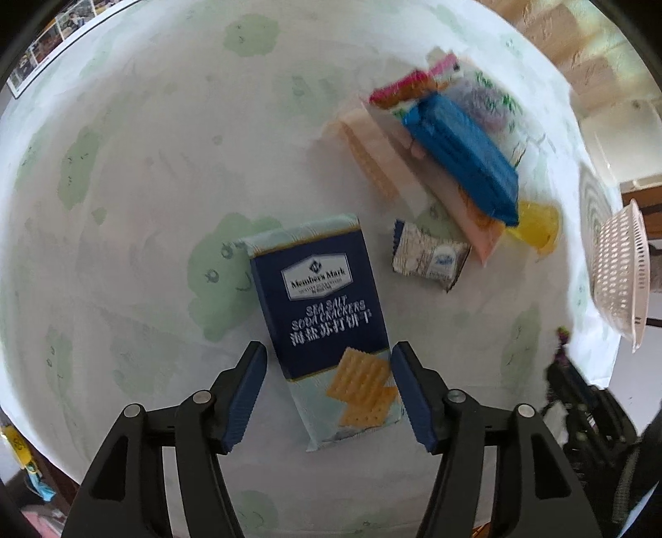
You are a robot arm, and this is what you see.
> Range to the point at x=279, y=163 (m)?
0.126m
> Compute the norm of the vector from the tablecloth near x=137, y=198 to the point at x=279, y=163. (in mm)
88mm
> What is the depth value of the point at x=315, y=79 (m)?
0.129m
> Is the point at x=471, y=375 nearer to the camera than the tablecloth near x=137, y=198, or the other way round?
the tablecloth near x=137, y=198
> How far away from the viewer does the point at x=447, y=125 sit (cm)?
10.8cm
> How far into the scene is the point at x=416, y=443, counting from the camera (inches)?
5.6in
